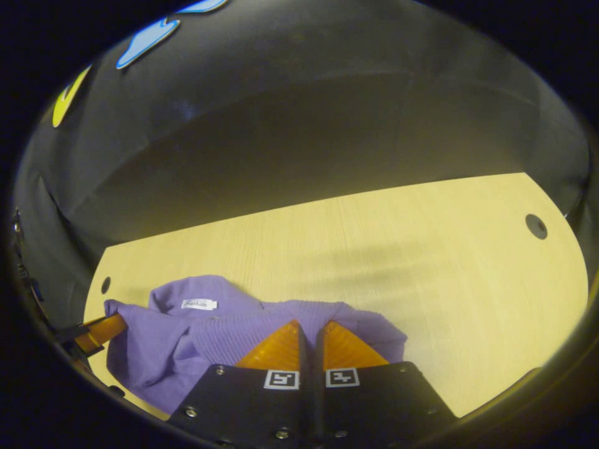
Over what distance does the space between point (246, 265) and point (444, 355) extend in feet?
0.836

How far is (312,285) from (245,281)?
0.084m

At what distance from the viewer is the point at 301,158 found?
24.0 centimetres

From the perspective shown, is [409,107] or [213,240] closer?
[409,107]

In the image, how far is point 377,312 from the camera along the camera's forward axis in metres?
0.163

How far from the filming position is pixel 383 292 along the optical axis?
0.580 ft

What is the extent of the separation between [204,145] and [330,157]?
0.535 ft

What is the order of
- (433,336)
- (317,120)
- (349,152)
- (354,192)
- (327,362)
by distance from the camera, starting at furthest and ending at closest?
(354,192) > (349,152) > (317,120) > (433,336) > (327,362)

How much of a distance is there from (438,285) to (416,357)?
3.40 inches

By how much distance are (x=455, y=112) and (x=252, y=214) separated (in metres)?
0.356

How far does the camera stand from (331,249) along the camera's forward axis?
9.17 inches

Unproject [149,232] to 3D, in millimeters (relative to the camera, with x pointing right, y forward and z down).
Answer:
(-344, 365, 19)

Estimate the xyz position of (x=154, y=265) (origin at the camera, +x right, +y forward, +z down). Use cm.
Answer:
(-27.3, 29.7, 8.5)

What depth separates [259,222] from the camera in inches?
11.95

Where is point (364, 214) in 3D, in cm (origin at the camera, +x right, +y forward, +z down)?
(8.7, 25.9, -1.5)

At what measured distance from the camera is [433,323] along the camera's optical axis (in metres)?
0.134

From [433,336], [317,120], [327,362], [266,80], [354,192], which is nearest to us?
[327,362]

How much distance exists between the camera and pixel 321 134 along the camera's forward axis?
21.2 centimetres

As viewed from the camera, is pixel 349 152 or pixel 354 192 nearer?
pixel 349 152

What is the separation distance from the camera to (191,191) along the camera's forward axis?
0.913ft

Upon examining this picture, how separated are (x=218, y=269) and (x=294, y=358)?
0.669ft

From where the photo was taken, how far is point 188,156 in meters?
0.228
